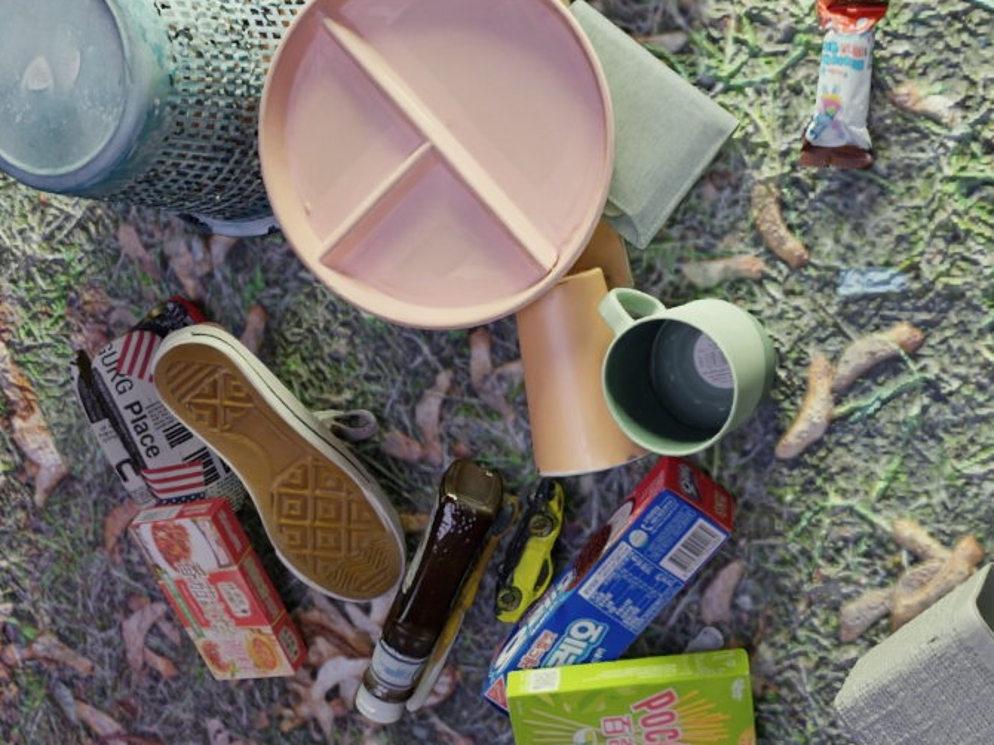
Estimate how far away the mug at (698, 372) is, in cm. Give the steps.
Opposite edges: (602, 372), (775, 372)
Actual span across the view ≈ 10.6 cm
Span in pixels = 775 − 602 = 173 px
Focal length ≈ 1360 px
Distance from the camera = focal length × actual span ÷ span in pixels = 1360 × 10.6 ÷ 173 = 83.3 cm
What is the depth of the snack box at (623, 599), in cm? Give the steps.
Opposite edges: (712, 478), (503, 712)
Actual span across the view ≈ 20.7 cm
Span in pixels = √((712 − 503)² + (712 − 478)²) = 314 px
Distance from the camera = focal length × actual span ÷ span in pixels = 1360 × 20.7 ÷ 314 = 89.7 cm
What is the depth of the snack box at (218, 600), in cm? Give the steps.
Opposite edges: (173, 504), (267, 678)
Actual span across the view ≈ 14.6 cm
Span in pixels = √((267 − 173)² + (678 − 504)²) = 198 px
Distance from the camera = focal length × actual span ÷ span in pixels = 1360 × 14.6 ÷ 198 = 100.3 cm
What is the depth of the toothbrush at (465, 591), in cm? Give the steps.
Opposite edges: (515, 496), (414, 711)
Actual span across the view ≈ 16.9 cm
Span in pixels = √((515 − 414)² + (711 − 496)²) = 238 px
Distance from the camera = focal length × actual span ÷ span in pixels = 1360 × 16.9 ÷ 238 = 96.6 cm
